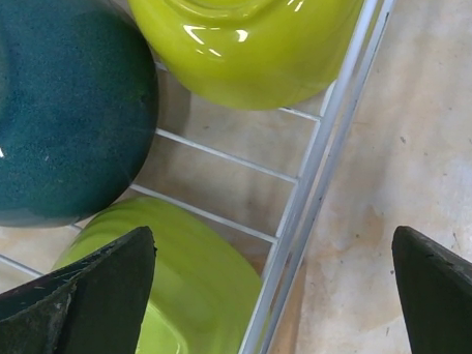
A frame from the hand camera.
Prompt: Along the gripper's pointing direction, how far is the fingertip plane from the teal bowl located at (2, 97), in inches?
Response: The teal bowl located at (2, 97): 1.6 in.

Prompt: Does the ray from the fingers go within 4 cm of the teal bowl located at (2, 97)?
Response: no

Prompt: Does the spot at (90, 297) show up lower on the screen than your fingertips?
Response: Yes.

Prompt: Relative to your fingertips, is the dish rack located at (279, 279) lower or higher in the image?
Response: In the image, the dish rack located at (279, 279) appears lower than the fingertips.

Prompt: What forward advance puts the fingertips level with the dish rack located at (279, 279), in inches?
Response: It's 0.8 in.

